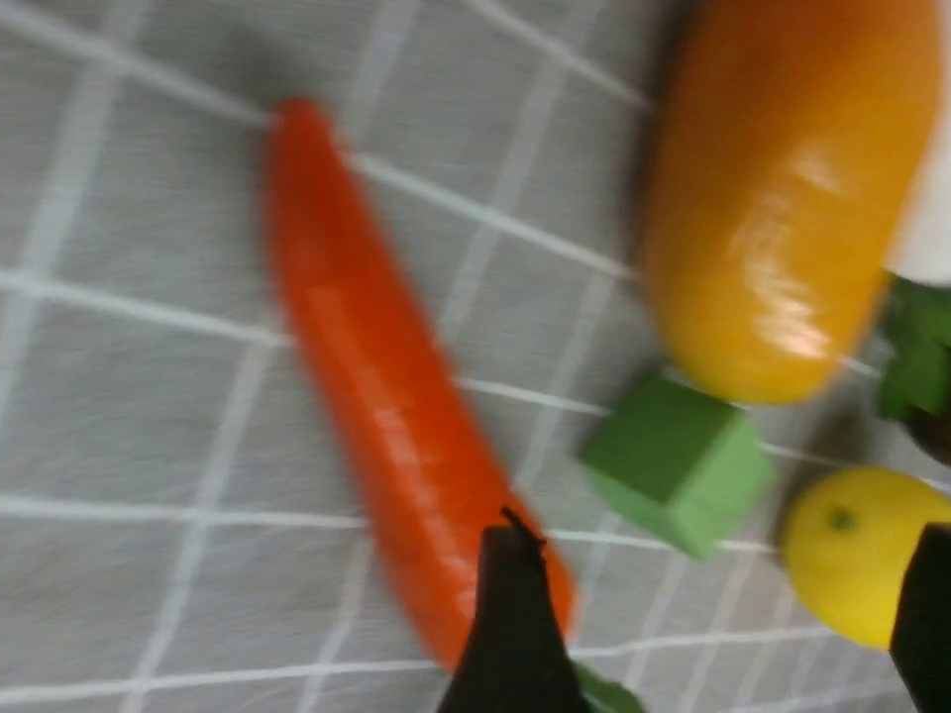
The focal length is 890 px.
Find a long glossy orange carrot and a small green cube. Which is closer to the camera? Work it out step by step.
Long glossy orange carrot: at (392, 395), depth ~ 17.3 cm
Small green cube: at (675, 465), depth ~ 23.6 cm
Depths: 17.3 < 23.6
Answer: long glossy orange carrot
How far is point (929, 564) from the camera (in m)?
0.11
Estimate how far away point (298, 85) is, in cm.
16.9
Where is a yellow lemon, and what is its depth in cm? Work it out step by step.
Location: (852, 551)
Endpoints: (812, 613), (912, 476)
Size in the image = sqrt((912 - 812)**2 + (613 - 476)**2) = 170 px
Actual size ~ 6.1 cm
Depth = focal length * actual size / size in the image = 890 * 6.1 / 170 = 31.9 cm
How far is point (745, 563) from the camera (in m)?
0.34
